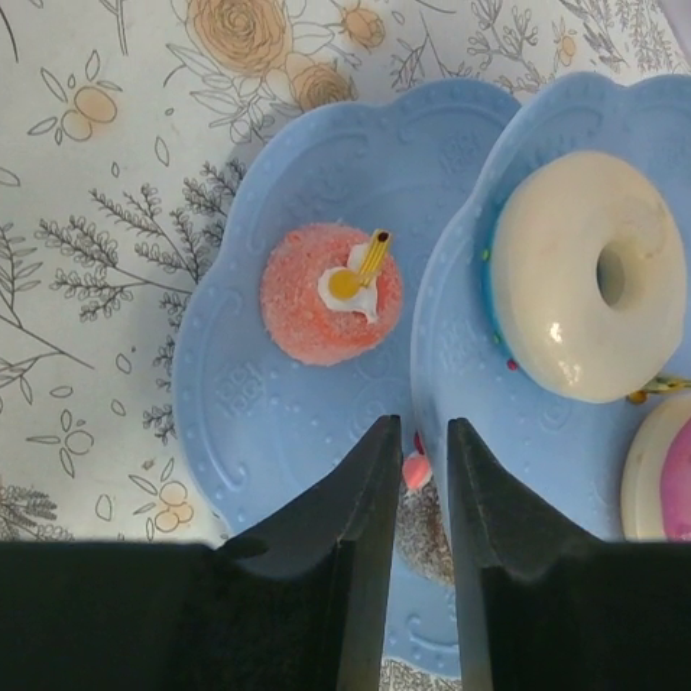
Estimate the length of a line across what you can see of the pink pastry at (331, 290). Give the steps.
True size ≈ 5.1 cm
Edge pixels: (331, 224), (331, 365)
Size in the image = 365 - 224 = 141 px
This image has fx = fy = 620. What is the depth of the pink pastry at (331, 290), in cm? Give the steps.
Depth = focal length * true size / size in the image = 620 * 5.1 / 141 = 22.4 cm
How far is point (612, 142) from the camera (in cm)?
19.0
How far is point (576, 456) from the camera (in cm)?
18.5
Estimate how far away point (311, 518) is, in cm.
8.6
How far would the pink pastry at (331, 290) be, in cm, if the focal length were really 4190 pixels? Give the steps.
Depth = focal length * true size / size in the image = 4190 * 5.1 / 141 = 151.6 cm
